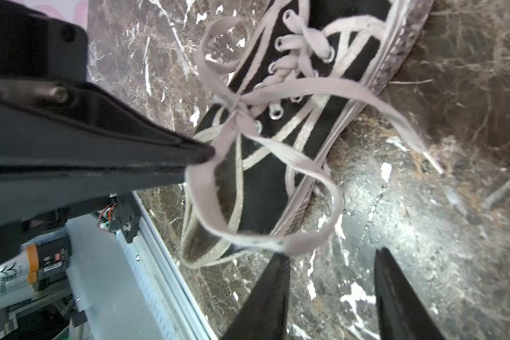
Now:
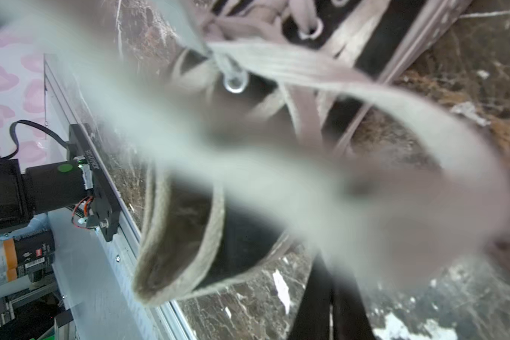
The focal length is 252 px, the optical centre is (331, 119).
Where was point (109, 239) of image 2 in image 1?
[129, 240]
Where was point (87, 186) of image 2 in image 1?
[112, 194]
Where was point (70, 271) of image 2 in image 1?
[85, 275]
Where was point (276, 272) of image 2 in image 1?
hidden
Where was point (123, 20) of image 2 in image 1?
[150, 56]
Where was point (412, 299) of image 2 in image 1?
[368, 271]
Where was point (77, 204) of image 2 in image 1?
[101, 211]
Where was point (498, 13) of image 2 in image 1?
[410, 83]
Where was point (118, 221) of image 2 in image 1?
[138, 225]
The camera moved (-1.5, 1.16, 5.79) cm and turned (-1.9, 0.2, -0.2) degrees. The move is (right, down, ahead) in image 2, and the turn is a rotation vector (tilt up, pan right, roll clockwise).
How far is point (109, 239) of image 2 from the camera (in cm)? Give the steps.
Same point in image 1: (129, 240)
Lens distortion: small, but non-square pixels can throw off triangulation
Depth ≈ 36.5 cm
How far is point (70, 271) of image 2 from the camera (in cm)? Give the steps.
Same point in image 1: (85, 275)
Lens distortion: small, but non-square pixels can throw off triangulation
Depth ≈ 57.1 cm
